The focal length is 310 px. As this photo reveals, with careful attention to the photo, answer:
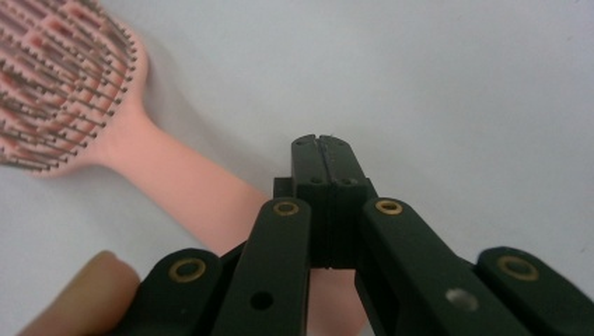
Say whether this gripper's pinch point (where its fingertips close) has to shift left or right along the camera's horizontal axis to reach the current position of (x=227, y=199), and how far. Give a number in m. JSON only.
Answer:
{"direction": "left", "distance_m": 0.031}

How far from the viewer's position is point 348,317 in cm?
9.2

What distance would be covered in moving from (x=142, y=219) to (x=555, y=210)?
0.162 meters

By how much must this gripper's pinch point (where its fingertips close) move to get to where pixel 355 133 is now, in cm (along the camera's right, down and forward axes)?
(1.5, -2.0, 1.2)

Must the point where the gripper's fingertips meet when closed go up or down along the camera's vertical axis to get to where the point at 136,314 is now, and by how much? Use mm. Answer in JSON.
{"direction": "down", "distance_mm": 17}

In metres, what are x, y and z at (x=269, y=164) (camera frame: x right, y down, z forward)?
(-0.011, -0.001, 0.124)

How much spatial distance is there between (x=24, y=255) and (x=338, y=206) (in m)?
0.134

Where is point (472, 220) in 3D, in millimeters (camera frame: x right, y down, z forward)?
(68, 20, 116)

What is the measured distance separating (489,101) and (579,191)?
1.85 inches

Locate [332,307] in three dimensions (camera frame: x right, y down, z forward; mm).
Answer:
(11, 42, 91)

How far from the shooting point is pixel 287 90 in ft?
0.422

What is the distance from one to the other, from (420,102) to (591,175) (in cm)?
7.0

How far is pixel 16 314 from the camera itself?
12.1 centimetres

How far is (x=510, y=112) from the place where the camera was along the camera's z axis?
122 mm

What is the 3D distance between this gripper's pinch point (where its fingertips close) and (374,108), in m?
0.041

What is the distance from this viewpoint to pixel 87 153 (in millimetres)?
121

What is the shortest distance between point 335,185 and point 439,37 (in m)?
0.093

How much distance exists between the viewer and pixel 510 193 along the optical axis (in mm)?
117

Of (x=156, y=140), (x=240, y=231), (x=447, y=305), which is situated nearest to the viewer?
(x=447, y=305)

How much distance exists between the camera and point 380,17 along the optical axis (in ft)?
0.431

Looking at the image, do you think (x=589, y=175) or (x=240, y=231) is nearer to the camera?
(x=240, y=231)

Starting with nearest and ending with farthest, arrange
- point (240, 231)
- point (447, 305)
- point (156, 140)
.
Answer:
1. point (447, 305)
2. point (240, 231)
3. point (156, 140)

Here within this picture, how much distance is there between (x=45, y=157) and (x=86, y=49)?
47 mm

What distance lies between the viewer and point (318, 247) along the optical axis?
3.22 inches

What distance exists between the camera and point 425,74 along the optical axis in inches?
4.98

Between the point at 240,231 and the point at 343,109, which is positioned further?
the point at 343,109

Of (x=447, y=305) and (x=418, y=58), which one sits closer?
(x=447, y=305)
